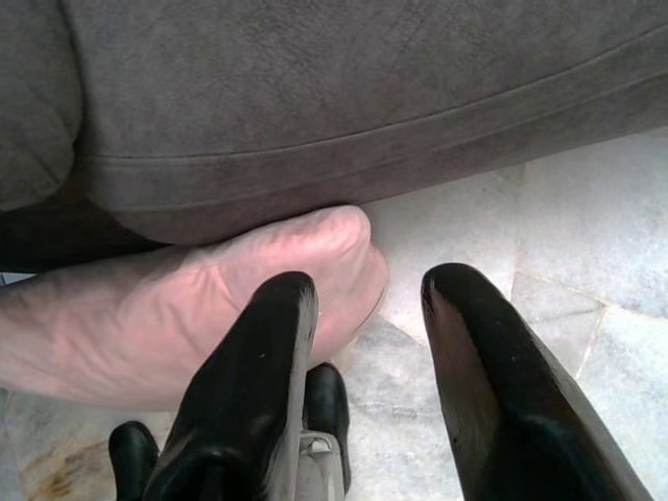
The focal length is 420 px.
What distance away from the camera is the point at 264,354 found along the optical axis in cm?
6.7

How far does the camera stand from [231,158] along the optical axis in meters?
0.278

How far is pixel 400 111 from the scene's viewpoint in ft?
0.904

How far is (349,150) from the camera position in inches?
11.50

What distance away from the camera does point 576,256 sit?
64.6 cm

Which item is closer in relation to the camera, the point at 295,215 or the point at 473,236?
the point at 295,215

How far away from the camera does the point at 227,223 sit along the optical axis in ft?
1.103

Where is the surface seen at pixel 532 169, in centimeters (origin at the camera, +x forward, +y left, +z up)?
(66.9, -31.4, 12.2)

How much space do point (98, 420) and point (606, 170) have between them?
89.6 centimetres

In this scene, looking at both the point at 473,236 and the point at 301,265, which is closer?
the point at 301,265

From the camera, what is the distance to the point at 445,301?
8.5cm

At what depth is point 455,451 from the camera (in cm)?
7.8

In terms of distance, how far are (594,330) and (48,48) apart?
71.6 centimetres

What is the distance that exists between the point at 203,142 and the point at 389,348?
1.532 feet

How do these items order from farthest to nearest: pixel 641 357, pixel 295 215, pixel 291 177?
pixel 641 357 > pixel 295 215 > pixel 291 177

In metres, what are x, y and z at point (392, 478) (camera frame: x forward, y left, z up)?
(0.620, -0.085, -0.341)

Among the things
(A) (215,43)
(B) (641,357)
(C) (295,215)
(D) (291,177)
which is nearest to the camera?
(A) (215,43)

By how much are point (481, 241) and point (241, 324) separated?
0.633 metres

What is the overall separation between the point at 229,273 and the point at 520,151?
270mm

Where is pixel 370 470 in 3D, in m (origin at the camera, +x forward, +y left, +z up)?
(0.624, -0.052, -0.330)

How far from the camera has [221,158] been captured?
0.277 metres

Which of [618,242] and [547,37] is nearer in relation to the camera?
[547,37]

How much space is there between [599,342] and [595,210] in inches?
7.93
